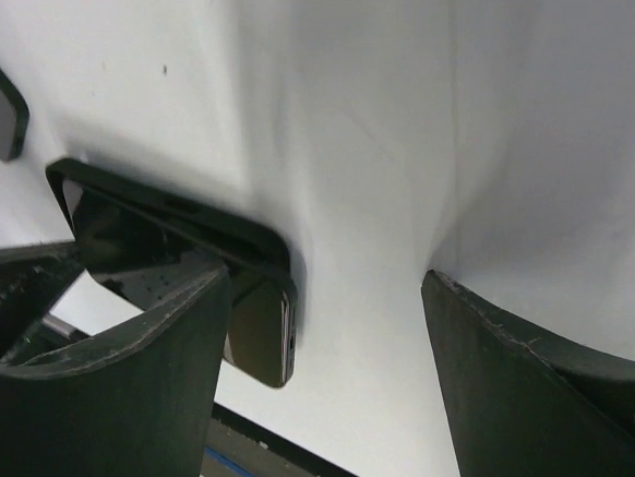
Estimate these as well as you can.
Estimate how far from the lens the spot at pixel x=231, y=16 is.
Approx. 5.7 inches
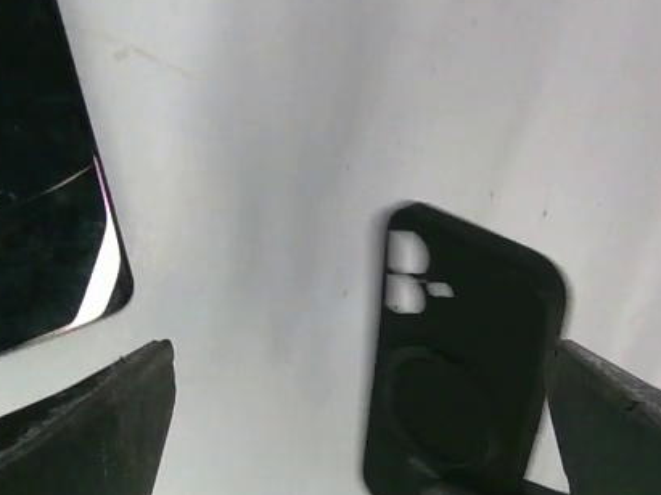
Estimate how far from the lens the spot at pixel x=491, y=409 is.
Approx. 8.1 inches
